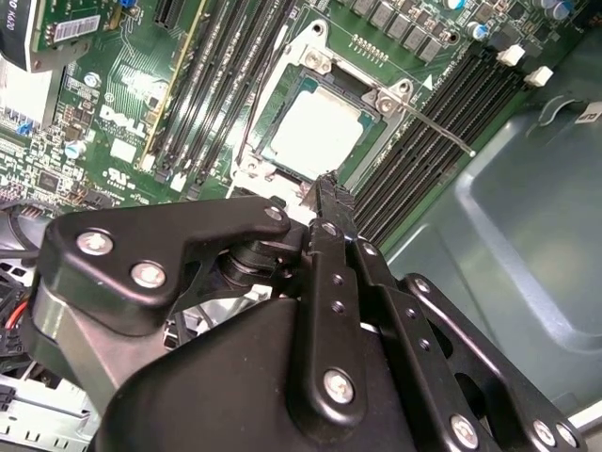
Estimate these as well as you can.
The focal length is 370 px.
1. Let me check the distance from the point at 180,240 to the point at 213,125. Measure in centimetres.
14.6
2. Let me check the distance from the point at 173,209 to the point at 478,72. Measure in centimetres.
17.9
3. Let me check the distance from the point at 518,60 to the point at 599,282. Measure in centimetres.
11.1
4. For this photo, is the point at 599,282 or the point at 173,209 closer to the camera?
point at 173,209
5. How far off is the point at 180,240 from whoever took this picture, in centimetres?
8.2
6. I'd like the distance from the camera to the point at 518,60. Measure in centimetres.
18.1
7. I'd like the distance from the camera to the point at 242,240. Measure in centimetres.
10.2
